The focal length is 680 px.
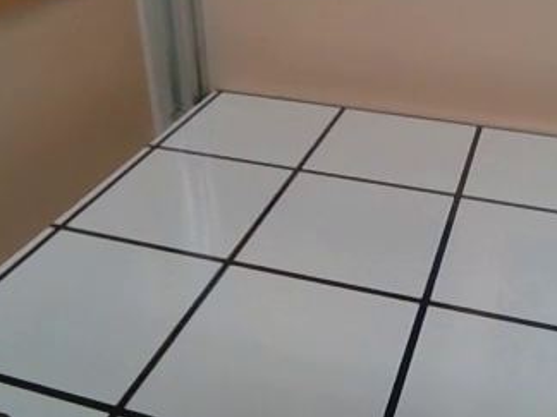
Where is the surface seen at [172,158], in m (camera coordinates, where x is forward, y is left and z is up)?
(0.446, 0.067, 0.032)

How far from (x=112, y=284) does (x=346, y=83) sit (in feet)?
0.867

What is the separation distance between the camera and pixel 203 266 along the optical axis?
13.60 inches

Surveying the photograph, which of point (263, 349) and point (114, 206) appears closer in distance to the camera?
point (263, 349)

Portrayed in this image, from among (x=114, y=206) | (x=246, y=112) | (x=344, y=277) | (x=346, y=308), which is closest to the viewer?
(x=346, y=308)

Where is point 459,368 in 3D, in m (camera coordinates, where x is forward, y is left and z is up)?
(0.277, -0.075, -0.066)

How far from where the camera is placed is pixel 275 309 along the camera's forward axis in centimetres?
31.4

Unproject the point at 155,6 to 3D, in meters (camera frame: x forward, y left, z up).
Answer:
(0.519, 0.092, 0.153)

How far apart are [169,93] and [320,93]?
121 mm

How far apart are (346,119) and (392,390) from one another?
0.849 feet

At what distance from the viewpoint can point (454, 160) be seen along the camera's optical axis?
1.408 feet

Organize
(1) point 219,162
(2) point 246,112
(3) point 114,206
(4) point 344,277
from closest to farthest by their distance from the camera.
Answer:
(4) point 344,277
(3) point 114,206
(1) point 219,162
(2) point 246,112

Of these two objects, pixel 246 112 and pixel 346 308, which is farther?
pixel 246 112

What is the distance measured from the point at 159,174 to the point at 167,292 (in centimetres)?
11.9

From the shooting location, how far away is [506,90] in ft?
1.572

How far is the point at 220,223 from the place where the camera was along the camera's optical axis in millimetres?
378

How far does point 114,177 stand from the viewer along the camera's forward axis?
16.80 inches

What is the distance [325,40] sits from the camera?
0.514 meters

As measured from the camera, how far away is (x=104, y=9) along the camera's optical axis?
0.479 meters

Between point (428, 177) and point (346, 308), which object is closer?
point (346, 308)

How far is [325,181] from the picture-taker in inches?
16.30

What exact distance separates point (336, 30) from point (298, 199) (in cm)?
17.3

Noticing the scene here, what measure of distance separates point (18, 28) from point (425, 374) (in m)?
0.304
